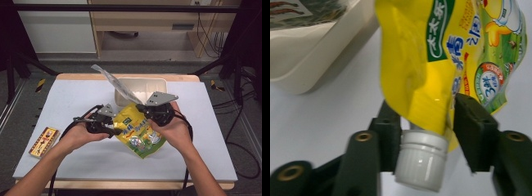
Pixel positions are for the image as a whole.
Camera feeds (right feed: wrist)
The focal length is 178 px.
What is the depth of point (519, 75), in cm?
22.7
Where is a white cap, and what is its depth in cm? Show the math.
Location: (421, 161)
Opposite edges: (398, 155), (445, 164)
Size in pixels = sqrt((445 - 398)^2 + (164 - 155)^2) = 48 px
Physical size ≈ 2.0 cm
Distance from the camera = focal length * physical size / size in pixels = 178 * 2.0 / 48 = 7.4 cm
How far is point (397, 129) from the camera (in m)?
0.075
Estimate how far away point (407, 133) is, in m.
0.076
